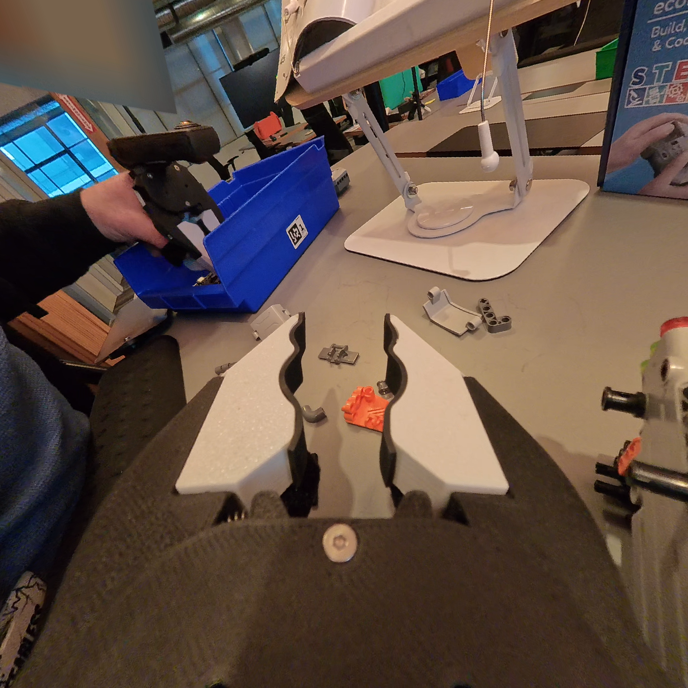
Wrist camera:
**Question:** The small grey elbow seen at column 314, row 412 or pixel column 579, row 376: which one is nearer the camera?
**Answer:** Pixel column 579, row 376.

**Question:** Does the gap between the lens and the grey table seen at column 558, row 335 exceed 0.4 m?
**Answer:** No.

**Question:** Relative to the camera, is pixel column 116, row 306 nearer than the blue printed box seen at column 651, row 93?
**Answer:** No.

